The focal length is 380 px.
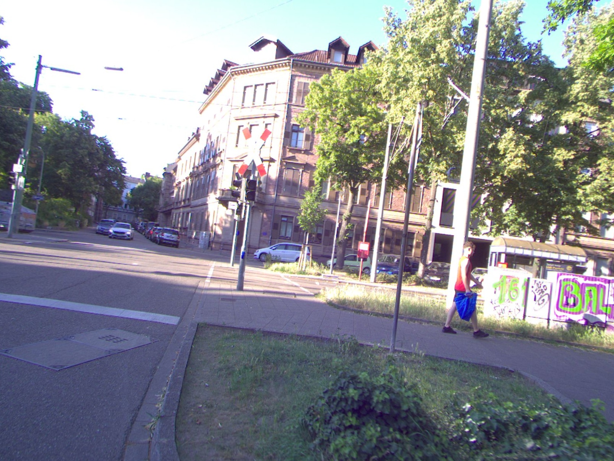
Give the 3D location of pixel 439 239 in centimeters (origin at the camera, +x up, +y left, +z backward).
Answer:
(-88, -1367, -3920)

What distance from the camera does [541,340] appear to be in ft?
26.2

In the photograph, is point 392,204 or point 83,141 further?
point 83,141

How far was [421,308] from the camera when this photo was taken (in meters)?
9.13

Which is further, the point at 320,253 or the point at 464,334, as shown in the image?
the point at 320,253

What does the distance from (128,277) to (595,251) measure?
38.2 m

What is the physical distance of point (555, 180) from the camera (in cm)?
1767

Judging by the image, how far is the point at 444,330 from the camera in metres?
7.60

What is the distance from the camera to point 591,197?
17.1 m

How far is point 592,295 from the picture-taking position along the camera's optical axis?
341 inches

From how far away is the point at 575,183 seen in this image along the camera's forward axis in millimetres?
17599

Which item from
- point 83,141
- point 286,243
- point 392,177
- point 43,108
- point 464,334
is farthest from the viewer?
point 43,108

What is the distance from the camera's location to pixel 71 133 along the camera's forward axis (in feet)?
144

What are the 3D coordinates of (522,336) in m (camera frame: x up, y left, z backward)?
(-2.20, -4.65, -8.11)

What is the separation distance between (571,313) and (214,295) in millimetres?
8305

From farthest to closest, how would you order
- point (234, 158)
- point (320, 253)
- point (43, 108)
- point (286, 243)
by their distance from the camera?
point (43, 108) > point (234, 158) > point (320, 253) > point (286, 243)

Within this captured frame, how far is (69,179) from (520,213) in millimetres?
47859

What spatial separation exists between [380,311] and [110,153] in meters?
48.0

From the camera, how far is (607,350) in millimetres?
7848

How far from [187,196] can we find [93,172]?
11.5 m

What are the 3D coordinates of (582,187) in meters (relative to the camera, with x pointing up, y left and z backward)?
(1.93, -12.86, -17.72)

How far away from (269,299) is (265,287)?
6.91 ft

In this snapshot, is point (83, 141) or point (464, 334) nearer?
point (464, 334)
